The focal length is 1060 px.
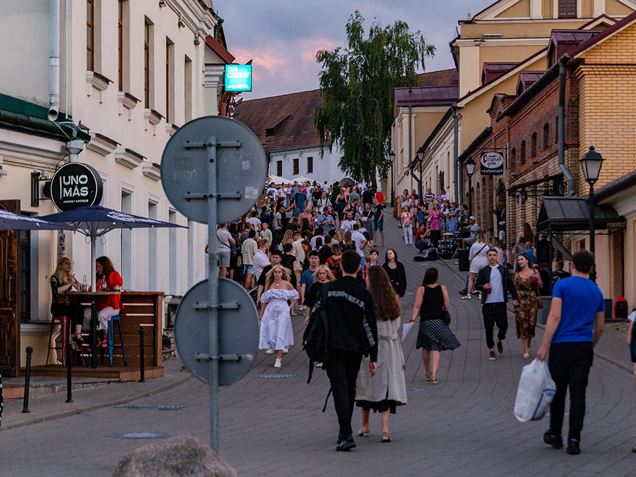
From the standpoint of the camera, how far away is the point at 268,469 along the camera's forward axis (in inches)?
341

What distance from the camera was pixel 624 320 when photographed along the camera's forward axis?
2483 centimetres

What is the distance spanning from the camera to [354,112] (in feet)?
210

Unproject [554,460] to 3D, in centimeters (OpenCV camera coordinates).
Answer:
(202, 190, 902)

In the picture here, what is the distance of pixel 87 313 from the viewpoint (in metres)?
16.7

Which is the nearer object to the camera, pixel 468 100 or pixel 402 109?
pixel 468 100

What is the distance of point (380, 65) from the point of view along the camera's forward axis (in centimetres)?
6388

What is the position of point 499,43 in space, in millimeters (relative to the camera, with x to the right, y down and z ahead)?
(9120, -9793, 53034)

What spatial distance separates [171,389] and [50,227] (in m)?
3.05

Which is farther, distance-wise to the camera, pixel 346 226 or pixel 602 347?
pixel 346 226

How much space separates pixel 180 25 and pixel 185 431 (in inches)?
645

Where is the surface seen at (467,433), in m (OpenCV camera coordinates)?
(1.53, 1.99, 10.73)

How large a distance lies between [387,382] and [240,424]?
225 cm

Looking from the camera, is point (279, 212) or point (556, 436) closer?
point (556, 436)

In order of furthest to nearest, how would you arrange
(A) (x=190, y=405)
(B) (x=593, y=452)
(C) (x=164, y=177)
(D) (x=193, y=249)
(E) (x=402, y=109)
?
1. (E) (x=402, y=109)
2. (D) (x=193, y=249)
3. (A) (x=190, y=405)
4. (B) (x=593, y=452)
5. (C) (x=164, y=177)

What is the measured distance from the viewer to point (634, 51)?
29691 millimetres

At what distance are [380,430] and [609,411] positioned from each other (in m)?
2.96

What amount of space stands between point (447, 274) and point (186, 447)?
91.9 ft

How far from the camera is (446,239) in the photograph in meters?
40.5

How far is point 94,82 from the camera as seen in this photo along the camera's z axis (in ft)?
60.3

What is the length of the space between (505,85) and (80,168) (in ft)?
119

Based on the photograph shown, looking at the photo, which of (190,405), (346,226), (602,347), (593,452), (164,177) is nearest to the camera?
(164,177)

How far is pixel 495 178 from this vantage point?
43.4 m
